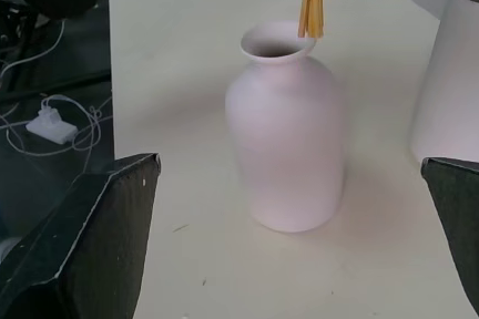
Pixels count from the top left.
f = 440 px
1. In the real world, how wide is the tall vase at (284, 104)? Reply in plain English.
To fit around the tall vase at (284, 104), the fingers should spread 2.8in.
2. how big is the tall vase at (284, 104) lengthwise
Reply in plain English.
Tip to tip, the tall vase at (284, 104) measures about 5.6in.
